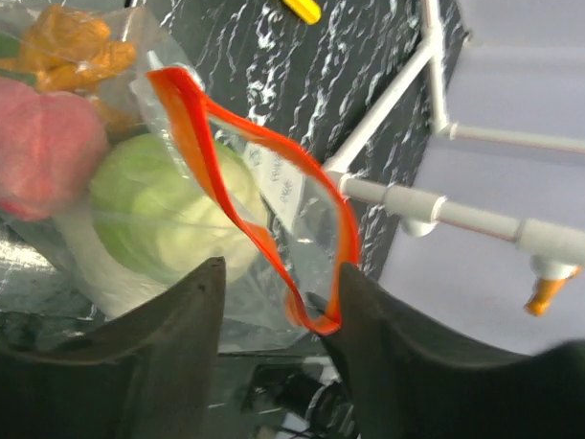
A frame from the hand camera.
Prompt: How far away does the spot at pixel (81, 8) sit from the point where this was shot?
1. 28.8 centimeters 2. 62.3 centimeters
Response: 1. 28.8 centimeters

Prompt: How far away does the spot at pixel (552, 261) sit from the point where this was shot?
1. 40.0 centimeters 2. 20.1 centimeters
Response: 1. 40.0 centimeters

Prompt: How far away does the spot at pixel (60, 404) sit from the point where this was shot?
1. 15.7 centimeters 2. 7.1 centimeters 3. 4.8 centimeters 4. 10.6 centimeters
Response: 3. 4.8 centimeters

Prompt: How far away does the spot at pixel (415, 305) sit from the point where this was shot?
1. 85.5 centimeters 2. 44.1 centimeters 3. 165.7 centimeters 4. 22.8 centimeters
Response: 1. 85.5 centimeters

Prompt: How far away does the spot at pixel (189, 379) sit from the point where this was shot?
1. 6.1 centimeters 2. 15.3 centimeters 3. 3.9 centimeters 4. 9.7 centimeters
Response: 4. 9.7 centimeters

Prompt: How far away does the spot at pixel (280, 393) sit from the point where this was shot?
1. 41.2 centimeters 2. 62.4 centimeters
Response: 2. 62.4 centimeters

